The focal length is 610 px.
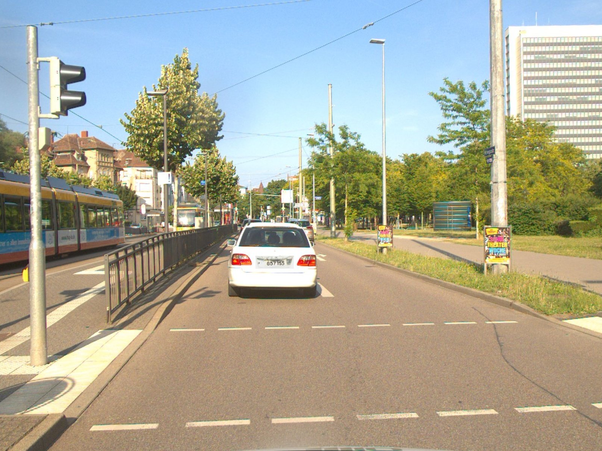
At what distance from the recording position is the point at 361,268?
19796mm

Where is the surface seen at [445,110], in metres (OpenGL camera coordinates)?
(8.46, 6.42, -35.26)

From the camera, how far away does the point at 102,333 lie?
8.40m

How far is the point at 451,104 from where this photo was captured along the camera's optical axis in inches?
1361

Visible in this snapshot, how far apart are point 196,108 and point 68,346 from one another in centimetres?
1344

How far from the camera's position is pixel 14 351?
7223mm

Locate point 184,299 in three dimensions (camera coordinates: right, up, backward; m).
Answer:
(-2.23, -1.37, -11.80)

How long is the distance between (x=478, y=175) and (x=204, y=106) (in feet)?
61.5

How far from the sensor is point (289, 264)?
11239 mm

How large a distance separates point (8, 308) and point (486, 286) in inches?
359

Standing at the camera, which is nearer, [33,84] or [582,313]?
[33,84]

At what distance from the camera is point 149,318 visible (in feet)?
31.0

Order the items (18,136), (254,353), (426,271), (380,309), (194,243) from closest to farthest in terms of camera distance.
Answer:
(254,353), (380,309), (426,271), (194,243), (18,136)

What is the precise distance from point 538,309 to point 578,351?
10.3ft

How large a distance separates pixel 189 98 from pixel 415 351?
14.6 m

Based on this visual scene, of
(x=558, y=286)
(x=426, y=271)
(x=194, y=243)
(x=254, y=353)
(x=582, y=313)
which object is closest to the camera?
(x=254, y=353)

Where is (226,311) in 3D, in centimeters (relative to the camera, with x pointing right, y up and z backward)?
(-128, -141, -1050)

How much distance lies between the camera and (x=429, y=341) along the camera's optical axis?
771cm

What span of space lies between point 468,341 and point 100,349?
4575 millimetres

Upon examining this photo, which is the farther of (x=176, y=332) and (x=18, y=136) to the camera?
(x=18, y=136)

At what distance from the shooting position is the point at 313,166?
35.8 meters

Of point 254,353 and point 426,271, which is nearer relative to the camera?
point 254,353

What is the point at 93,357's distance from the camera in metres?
6.93
